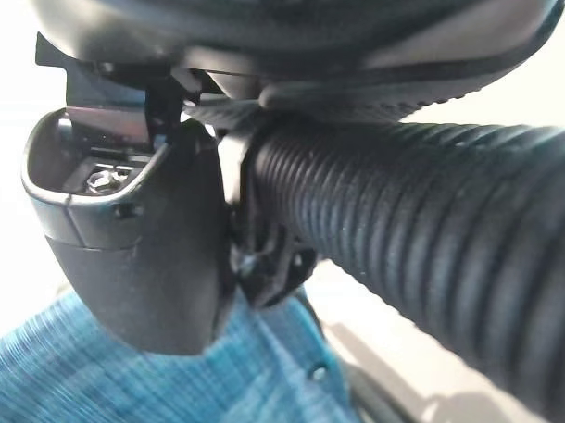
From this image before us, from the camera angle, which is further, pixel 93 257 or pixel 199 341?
pixel 199 341

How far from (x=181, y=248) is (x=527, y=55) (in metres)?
0.078

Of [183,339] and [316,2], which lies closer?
[316,2]

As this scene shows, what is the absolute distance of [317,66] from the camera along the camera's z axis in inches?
1.94

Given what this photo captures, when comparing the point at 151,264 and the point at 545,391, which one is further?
the point at 151,264

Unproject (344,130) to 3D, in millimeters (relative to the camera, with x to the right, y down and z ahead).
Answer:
(14, -18, 62)

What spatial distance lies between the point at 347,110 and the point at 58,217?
0.064 metres

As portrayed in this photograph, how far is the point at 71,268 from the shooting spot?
6.2 cm

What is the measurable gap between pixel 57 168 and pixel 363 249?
0.207ft

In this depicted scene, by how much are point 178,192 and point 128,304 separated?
1.25 inches

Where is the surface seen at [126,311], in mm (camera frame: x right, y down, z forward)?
(-39, 25, 69)

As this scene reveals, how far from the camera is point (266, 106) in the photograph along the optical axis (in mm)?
67

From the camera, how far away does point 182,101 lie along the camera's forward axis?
0.062m

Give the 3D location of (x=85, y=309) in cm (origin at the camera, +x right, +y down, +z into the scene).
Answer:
(-6.6, 3.3, 9.4)

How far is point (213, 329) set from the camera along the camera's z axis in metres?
0.086

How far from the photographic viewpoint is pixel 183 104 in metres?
0.063

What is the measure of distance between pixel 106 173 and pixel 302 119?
4.5 centimetres

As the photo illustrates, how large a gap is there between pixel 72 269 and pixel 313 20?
6.9cm

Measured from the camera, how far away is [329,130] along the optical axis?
0.064 m

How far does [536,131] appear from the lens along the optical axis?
5.1cm

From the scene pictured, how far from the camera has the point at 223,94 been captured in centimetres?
7.5
